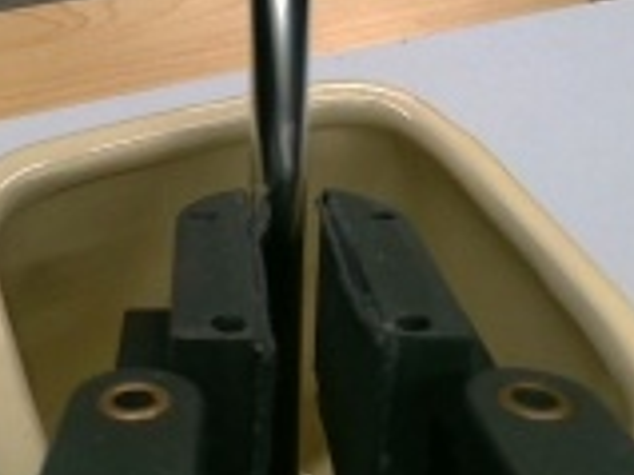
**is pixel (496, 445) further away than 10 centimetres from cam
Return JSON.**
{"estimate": false}

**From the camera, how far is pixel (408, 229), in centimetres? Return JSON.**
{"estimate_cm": 9.7}

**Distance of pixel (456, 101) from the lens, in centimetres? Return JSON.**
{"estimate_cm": 32.2}

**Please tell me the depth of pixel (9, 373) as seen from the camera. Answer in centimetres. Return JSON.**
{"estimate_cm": 9.7}

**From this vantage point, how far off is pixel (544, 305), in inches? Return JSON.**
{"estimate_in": 4.9}

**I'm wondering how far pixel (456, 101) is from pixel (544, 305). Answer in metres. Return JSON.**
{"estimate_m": 0.206}

